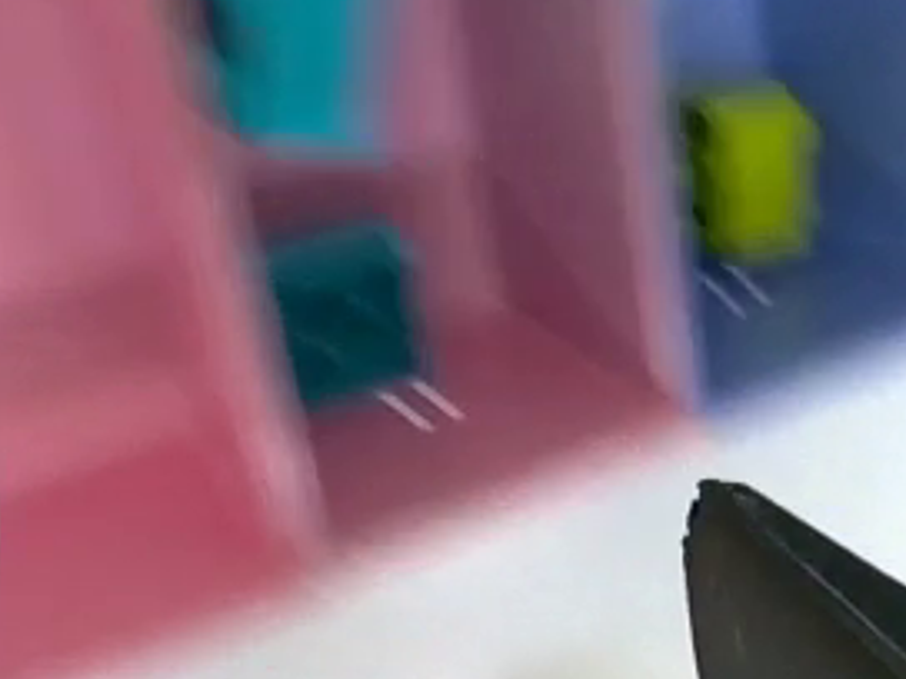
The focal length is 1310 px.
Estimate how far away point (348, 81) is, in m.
0.20
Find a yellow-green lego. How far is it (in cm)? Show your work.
Position in the image: (747, 138)
Opposite edges: (746, 90), (763, 262)
Size in the image = √((763 - 746)² + (262 - 90)²) = 173 px
True size ≈ 3.7 cm
Distance from the camera = focal length · true size / size in the image = 1310 · 3.7 / 173 = 28.0 cm
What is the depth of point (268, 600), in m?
0.21
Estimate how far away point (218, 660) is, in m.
0.30
